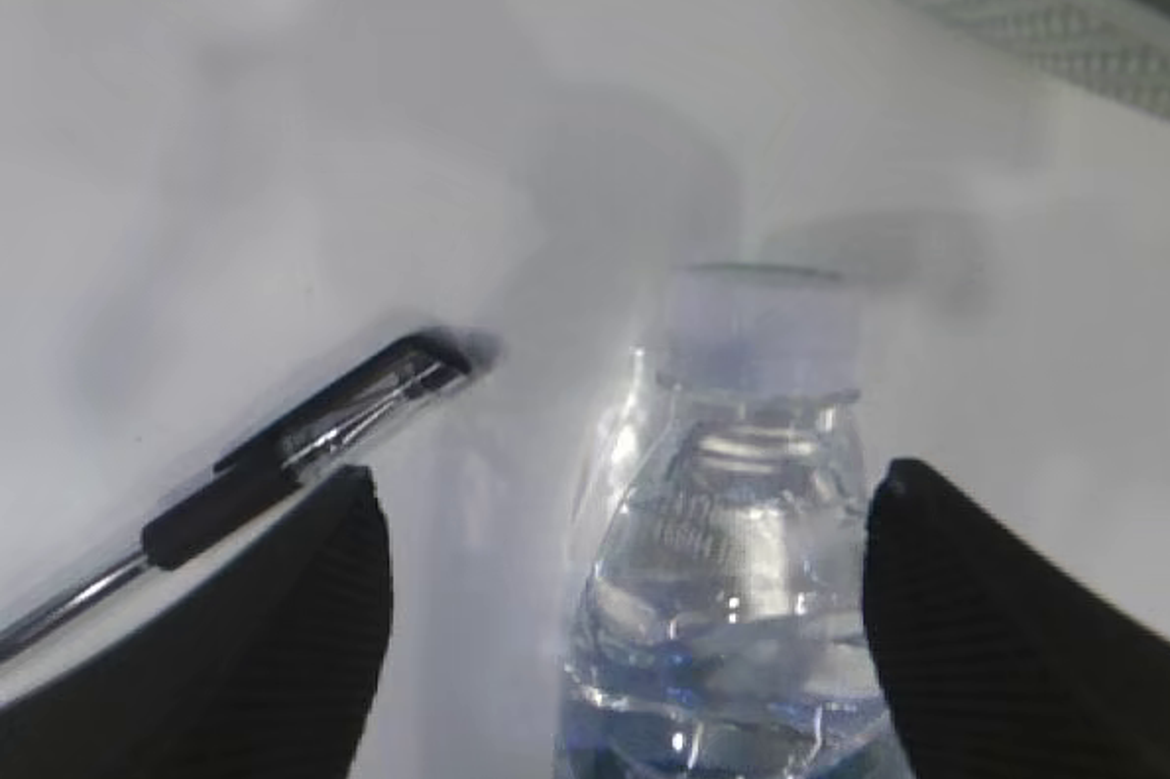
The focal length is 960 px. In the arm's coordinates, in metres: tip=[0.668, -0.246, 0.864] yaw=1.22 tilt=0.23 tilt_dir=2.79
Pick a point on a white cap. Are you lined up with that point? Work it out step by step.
White cap: at (744, 329)
Going straight down, the gripper lands at: (618, 349)
Gap right in the picture ≈ 0.019 m
Gap up in the picture ≈ 0.013 m
Picture right, in the arm's axes = (cos(yaw), sin(yaw)) = (cos(1.22), sin(1.22)) = (0.344, 0.939)
Picture up, in the arm's axes = (-sin(yaw), cos(yaw)) = (-0.939, 0.344)
Move = gap right × picture right + gap up × picture up = 0.019 × (0.344, 0.939) + 0.013 × (-0.939, 0.344) = (-0.006, 0.022) m
New position = tip + move = (0.668, -0.246) + (-0.006, 0.022) = (0.662, -0.224) m
Distance to move = √((-0.006)² + 0.022²) = 0.023 m
Lined up (within 0.02 m)? 0.023 ≥ 0.02, so no
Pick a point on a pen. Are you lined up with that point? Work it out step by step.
Pen: at (421, 368)
Going straight down, the gripper lands at: (618, 349)
Gap right in the picture ≈ -0.037 m
Gap up in the picture ≈ -0.002 m
Picture right, in the arm's axes = (cos(yaw), sin(yaw)) = (cos(1.22), sin(1.22)) = (0.344, 0.939)
Picture up, in the arm's axes = (-sin(yaw), cos(yaw)) = (-0.939, 0.344)
Move = gap right × picture right + gap up × picture up = -0.037 × (0.344, 0.939) + (-0.002) × (-0.939, 0.344) = (-0.011, -0.035) m
New position = tip + move = (0.668, -0.246) + (-0.011, -0.035) = (0.657, -0.281) m
Distance to move = √((-0.011)² + (-0.035)²) = 0.037 m
Lined up (within 0.02 m)? 0.037 ≥ 0.02, so no
